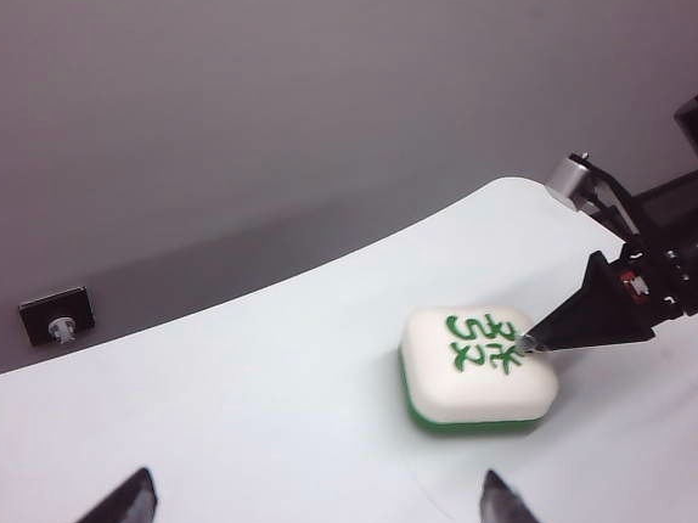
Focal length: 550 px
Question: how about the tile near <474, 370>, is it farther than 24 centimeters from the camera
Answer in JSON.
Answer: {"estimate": true}

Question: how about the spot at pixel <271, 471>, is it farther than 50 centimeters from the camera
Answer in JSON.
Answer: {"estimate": false}

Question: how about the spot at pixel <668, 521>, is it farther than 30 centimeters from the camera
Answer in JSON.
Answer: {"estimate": true}

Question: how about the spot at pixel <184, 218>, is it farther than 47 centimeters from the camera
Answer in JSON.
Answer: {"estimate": true}

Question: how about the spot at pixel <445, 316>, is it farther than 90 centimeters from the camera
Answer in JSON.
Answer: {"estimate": false}

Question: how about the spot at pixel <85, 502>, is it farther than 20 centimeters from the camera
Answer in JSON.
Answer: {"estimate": true}

